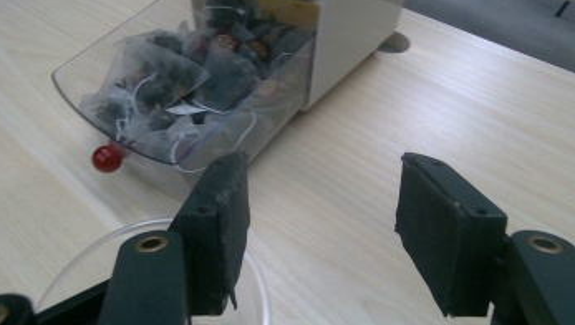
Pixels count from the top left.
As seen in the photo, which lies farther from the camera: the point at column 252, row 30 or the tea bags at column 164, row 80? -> The point at column 252, row 30
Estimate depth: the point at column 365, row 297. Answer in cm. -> 21.0 cm
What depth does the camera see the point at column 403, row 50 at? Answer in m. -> 0.376 m
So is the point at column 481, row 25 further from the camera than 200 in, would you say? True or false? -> False
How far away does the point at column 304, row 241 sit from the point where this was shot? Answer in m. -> 0.231 m
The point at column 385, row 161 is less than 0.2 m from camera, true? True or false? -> False
